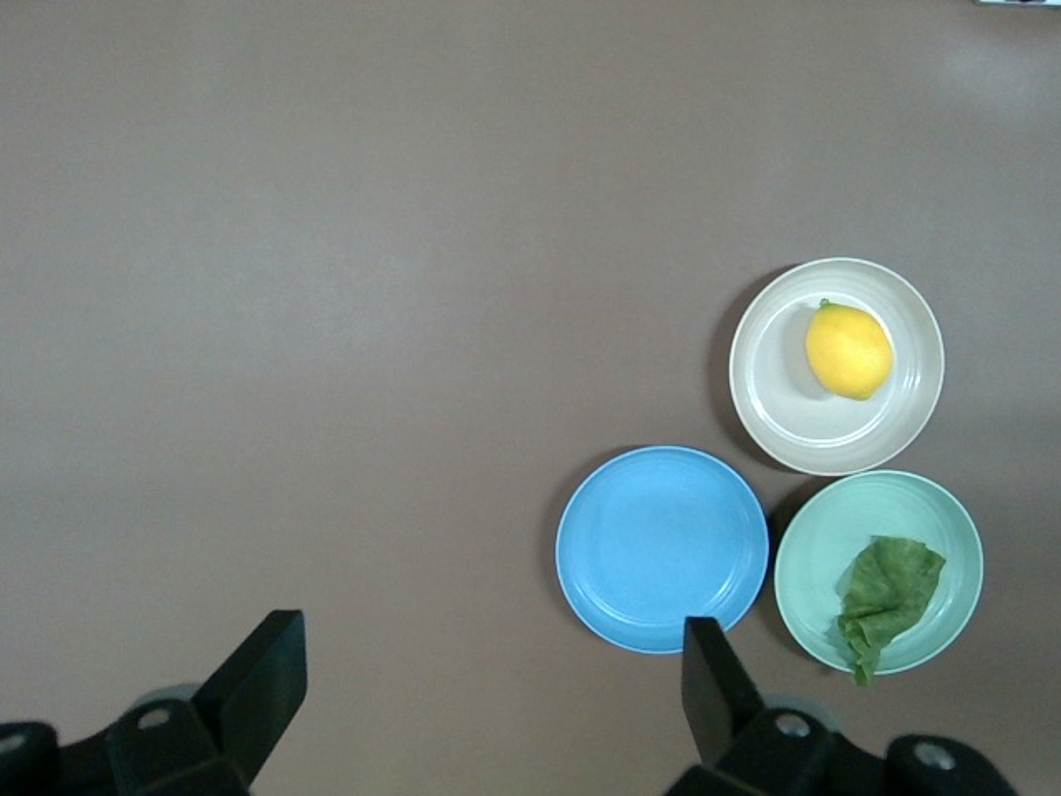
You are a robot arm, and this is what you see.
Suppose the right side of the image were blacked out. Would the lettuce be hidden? yes
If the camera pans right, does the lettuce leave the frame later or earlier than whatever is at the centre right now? later
